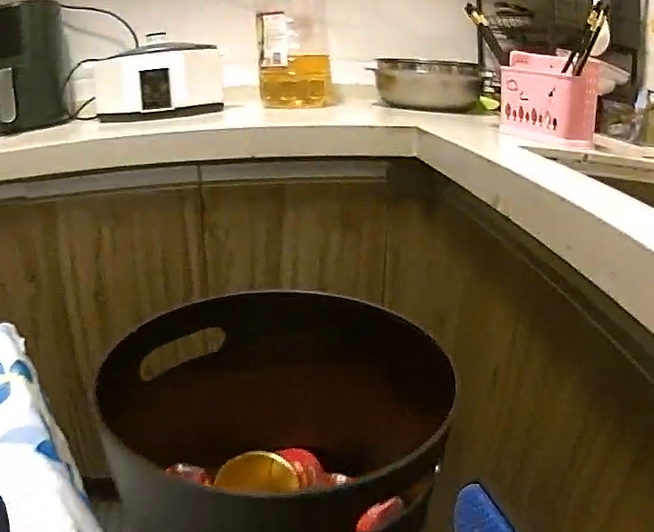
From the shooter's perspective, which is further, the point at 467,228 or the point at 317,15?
the point at 317,15

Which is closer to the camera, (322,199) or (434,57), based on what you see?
(322,199)

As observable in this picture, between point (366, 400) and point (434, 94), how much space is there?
0.879 metres

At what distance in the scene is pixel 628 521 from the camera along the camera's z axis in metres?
0.335

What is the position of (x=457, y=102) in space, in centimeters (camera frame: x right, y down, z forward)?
(29.1, -35.7, 114.8)

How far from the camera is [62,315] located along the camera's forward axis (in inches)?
34.50

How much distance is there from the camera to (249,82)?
130.0 cm

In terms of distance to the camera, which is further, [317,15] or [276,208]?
[317,15]

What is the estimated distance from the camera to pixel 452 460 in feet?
2.477

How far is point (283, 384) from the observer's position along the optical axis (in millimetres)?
448

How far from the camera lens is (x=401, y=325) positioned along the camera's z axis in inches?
15.45

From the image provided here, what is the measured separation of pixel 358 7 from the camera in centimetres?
128.0

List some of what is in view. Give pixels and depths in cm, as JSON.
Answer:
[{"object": "gold-topped can", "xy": [258, 471], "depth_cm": 39.6}, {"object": "curved countertop", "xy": [646, 267], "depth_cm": 30.8}]

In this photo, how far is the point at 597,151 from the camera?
77.6 cm

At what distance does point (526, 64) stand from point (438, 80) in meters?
0.355

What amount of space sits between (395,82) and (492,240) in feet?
2.122

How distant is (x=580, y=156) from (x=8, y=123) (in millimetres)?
1053

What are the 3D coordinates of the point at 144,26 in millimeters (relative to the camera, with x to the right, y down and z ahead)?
(-419, -600, 1215)
